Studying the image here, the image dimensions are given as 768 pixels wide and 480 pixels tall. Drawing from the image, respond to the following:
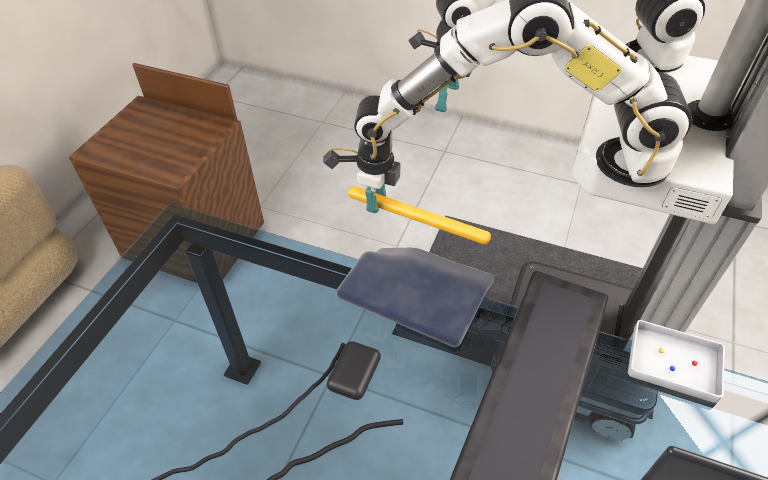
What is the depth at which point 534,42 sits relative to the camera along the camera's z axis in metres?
0.87

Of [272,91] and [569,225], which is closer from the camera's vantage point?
[569,225]

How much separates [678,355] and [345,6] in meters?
2.10

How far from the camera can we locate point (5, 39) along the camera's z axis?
2.01 m

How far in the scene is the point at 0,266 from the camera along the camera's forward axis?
6.327 feet

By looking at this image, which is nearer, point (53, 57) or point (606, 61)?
point (606, 61)

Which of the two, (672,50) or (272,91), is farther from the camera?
(272,91)

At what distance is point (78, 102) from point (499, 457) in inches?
84.72

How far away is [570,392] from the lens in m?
1.08

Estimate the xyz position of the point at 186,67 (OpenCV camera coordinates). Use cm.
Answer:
(-96.3, -84.1, 293.5)

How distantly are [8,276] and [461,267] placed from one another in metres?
1.55

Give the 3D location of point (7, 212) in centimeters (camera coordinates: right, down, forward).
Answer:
(-118.8, -8.7, 189.9)

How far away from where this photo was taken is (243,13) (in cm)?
291.1

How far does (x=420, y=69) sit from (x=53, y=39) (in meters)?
1.82

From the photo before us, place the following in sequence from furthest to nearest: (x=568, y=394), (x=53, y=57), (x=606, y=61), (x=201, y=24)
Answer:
(x=201, y=24)
(x=53, y=57)
(x=568, y=394)
(x=606, y=61)

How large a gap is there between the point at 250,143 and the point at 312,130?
290 mm

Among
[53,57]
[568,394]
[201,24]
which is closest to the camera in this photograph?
[568,394]

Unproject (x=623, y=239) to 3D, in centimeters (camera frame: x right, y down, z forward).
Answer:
(92.4, -0.2, 232.2)

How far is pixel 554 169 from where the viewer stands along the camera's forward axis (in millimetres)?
2595

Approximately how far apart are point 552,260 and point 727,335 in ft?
2.04

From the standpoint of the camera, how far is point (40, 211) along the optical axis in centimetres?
201.9

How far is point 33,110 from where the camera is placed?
2.19 m

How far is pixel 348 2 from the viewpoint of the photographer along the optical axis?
2654 millimetres
